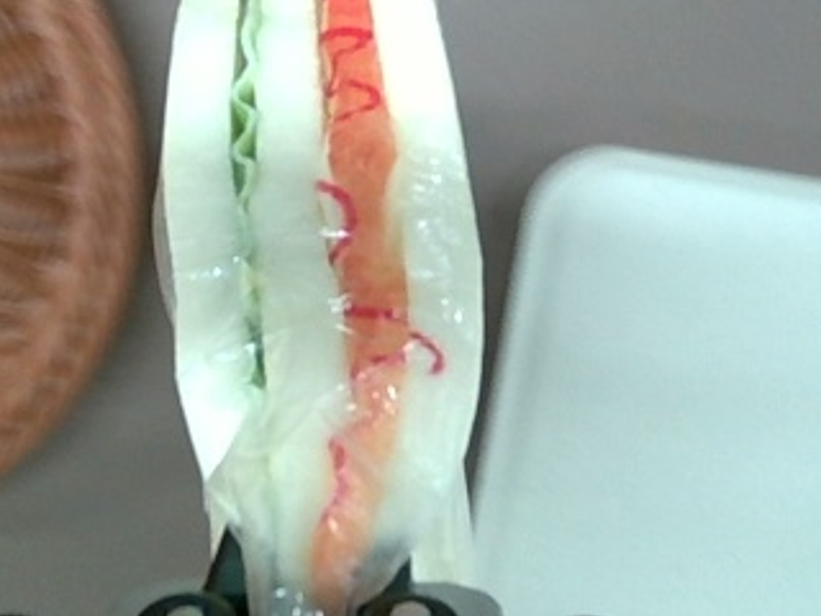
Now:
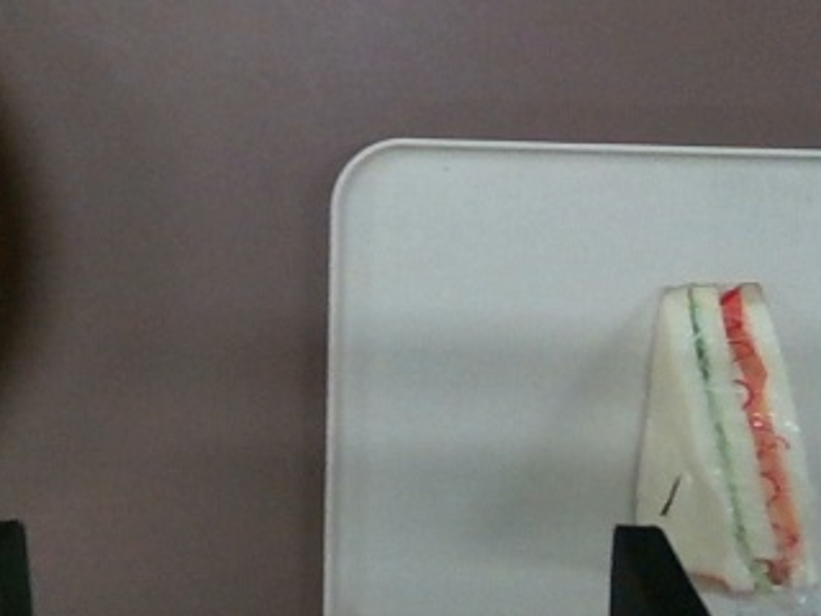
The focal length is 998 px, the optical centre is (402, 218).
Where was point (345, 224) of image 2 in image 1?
[534, 241]
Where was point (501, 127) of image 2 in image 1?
[733, 150]
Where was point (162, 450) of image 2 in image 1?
hidden
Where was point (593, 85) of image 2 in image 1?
out of view
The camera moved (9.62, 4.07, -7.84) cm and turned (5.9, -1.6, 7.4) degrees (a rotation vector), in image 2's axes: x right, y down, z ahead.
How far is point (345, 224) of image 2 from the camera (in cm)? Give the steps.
Match in image 1: (534, 241)
Lens distortion: small
Without the rotation = (534, 241) rotated by (-5.9, 1.6, -7.4) degrees = (572, 325)
Shift in x = 572 - 345 = 227 px
Pixels from centre = 572 - 402 = 170 px
Depth = (focal length * move right - pixels from centre * move ahead) / shift = (998 * 9.62 - 170 * (-7.84)) / 227 = (9600.76 - (-1332.8)) / 227 = 10933.56 / 227 = 48.2 cm
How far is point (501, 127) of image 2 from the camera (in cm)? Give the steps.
Match in image 1: (733, 150)
Lens distortion: small
Without the rotation = (733, 150) rotated by (-5.9, 1.6, -7.4) degrees = (758, 208)
Shift in x = 758 - 501 = 257 px
Pixels from centre = 758 - 402 = 356 px
Depth = (focal length * move right - pixels from centre * move ahead) / shift = (998 * 9.62 - 356 * (-7.84)) / 257 = (9600.76 - (-2791.04)) / 257 = 12391.8 / 257 = 48.2 cm
